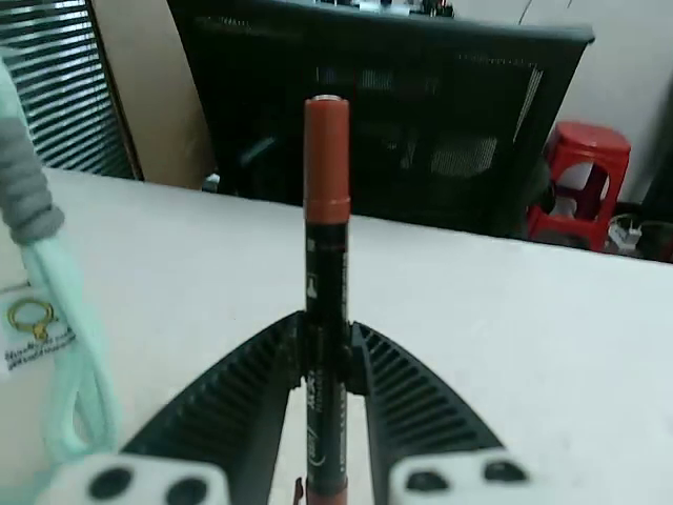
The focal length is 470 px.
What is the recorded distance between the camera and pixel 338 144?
0.384 ft

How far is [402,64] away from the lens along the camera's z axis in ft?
1.56

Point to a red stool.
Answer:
[591, 137]

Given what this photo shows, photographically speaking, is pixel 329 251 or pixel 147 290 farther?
pixel 147 290

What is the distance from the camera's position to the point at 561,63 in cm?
43.4

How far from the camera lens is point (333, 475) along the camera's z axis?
142mm

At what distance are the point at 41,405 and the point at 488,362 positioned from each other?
283 mm

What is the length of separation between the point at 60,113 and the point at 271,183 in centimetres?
55.1

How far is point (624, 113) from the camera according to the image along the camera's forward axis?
5.968ft

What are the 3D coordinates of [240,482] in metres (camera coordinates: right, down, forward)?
(-0.018, 0.038, 0.079)

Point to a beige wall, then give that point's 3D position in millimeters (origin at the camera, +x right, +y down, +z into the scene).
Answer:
(142, 95), at (-453, -349, 1055)

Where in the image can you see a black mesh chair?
[421,117]

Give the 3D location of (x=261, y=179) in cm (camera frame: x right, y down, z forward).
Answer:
(-12.0, -10.3, 66.7)

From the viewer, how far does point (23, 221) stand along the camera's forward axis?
0.492 ft

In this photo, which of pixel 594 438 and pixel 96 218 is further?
pixel 96 218

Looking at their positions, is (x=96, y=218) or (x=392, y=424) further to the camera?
(x=96, y=218)

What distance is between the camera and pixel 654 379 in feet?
1.11

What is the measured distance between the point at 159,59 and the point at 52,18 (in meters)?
0.27

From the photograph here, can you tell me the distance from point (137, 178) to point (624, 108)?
1.74m

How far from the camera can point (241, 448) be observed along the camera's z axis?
0.279ft
